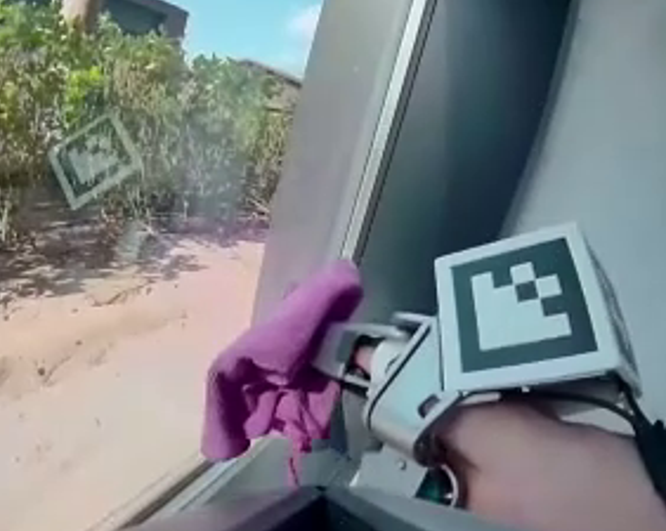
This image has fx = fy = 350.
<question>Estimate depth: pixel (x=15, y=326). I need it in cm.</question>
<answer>Around 57.6 cm.</answer>
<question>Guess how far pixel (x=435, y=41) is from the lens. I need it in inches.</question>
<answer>10.9 in, roughly.</answer>
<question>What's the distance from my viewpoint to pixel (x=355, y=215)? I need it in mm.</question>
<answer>It's about 327 mm away.</answer>
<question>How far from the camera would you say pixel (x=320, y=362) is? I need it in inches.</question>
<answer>Roughly 8.4 in from the viewpoint.</answer>
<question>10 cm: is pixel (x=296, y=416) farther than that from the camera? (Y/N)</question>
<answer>Y</answer>
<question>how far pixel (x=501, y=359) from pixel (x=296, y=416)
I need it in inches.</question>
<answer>I get 5.6 in.</answer>
